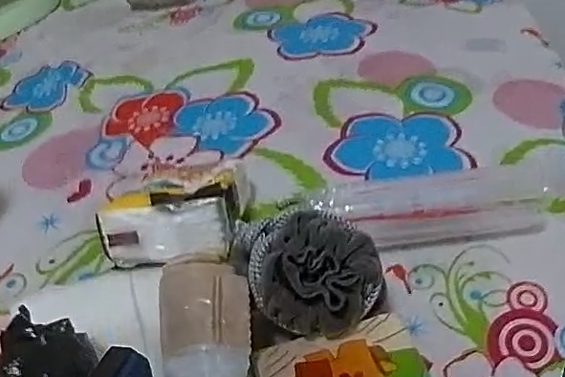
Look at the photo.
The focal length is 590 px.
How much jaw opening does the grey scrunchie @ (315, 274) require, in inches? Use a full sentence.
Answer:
The real-world width of the grey scrunchie @ (315, 274) is close to 1.7 inches.
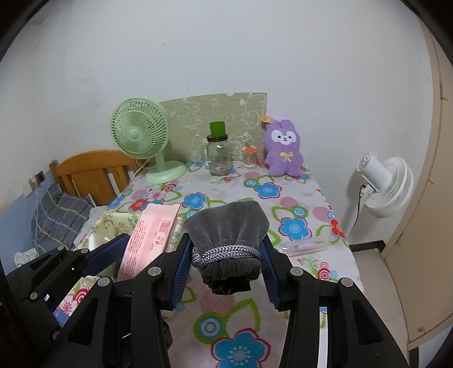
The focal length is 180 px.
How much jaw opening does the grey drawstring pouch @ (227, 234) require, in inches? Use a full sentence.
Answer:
The real-world width of the grey drawstring pouch @ (227, 234) is close to 1.7 inches.
